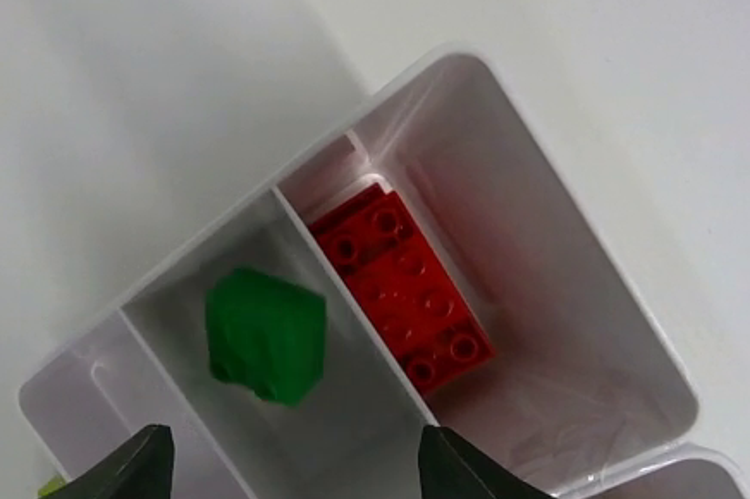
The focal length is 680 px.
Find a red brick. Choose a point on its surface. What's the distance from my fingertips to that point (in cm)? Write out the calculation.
Where the fingertips would meet: at (295, 437), depth ≈ 14.9 cm
Red brick: at (403, 288), depth ≈ 22.3 cm
Forward = object depth - fingertip depth = 22.3 - 14.9 = 7.4 cm
Right of the fingertips ≈ 3.4 cm
Down from the fingertips ≈ -3.8 cm
Straight-line distance = √(forward² + right² + down²) = √(7.4² + 3.4² + (-3.8)²) = 9.0 cm
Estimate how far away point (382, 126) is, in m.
0.166
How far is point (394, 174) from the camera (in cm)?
24.4
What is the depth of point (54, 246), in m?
0.262
